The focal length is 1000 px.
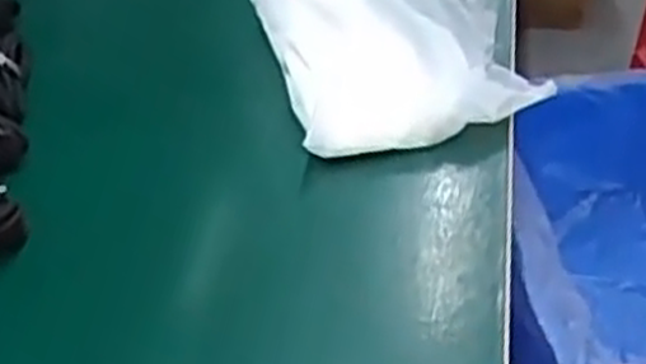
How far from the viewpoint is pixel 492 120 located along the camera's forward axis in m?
0.615

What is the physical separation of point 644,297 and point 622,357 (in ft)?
0.530

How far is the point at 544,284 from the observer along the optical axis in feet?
4.259

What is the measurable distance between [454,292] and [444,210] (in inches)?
2.63

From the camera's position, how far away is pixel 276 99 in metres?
0.676

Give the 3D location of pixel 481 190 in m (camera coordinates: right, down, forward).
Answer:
(0.093, 0.005, 0.580)

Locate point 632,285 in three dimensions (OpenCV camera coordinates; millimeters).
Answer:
(509, 170, 1607)

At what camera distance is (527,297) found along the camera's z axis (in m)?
1.224

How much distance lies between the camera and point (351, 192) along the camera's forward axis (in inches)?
23.61

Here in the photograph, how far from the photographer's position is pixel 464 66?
2.156ft

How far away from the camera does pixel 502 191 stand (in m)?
0.579

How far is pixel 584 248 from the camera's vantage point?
1736 mm

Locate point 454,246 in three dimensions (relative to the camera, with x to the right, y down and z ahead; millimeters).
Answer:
(72, 35, 539)

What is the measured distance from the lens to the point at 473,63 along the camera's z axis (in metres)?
0.673
